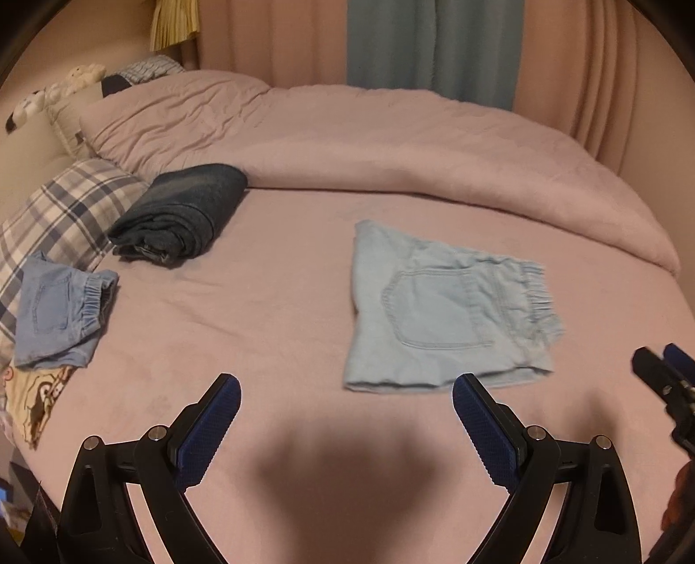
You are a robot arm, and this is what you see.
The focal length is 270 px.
Point column 493, row 291 and point column 555, row 239: distance (mm)? Number only.
240

What is the depth value of point column 211, row 382 (mm)? Number only.
210

what is distance of point column 311, row 360 to the camera
Report lengths in mm. Number only.
227

What's the range from the camera to point column 493, row 291 (mm)? Number only.
248

